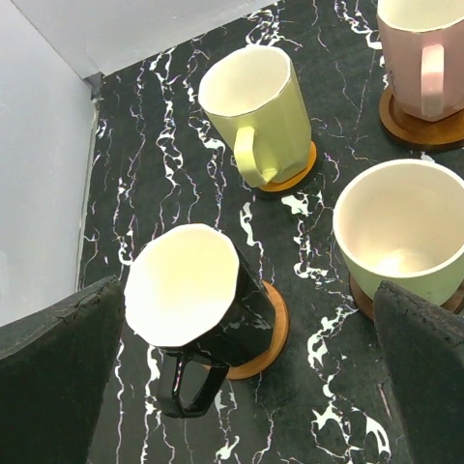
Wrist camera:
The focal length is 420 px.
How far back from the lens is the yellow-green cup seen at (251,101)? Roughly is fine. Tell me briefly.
Maybe 36 cm.
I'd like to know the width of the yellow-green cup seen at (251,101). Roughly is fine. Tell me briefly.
About 7 cm across.
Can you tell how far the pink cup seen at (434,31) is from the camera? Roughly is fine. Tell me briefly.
29 cm or so.
